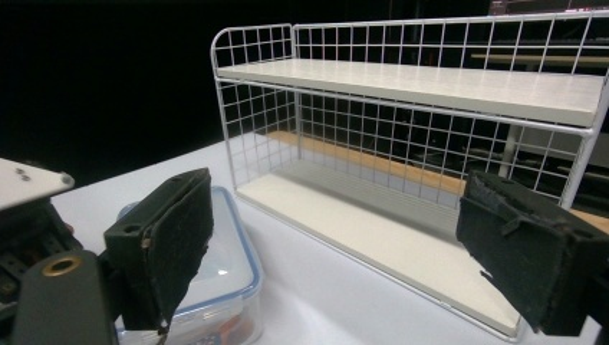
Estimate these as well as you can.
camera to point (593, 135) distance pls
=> 18.7 cm.
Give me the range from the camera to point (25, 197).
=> 22.8 cm.
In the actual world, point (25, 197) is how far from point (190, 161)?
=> 40.9 cm.
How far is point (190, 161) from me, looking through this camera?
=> 63.4 cm.
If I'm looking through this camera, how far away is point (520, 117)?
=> 21.1 cm.
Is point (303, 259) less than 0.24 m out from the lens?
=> No.
